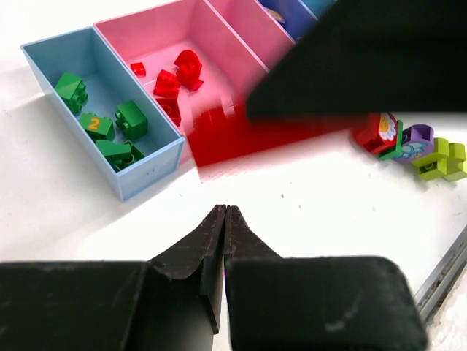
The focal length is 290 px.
If my eyes are on the green lego at x=70, y=88 and I'm where the camera is, should I glance right or left to spot the small red lego at x=188, y=72?
Answer:
Right.
If someone accidentally deleted half the image and the green lego at x=70, y=88 survived, which half went, right or left?
Answer:
Right.
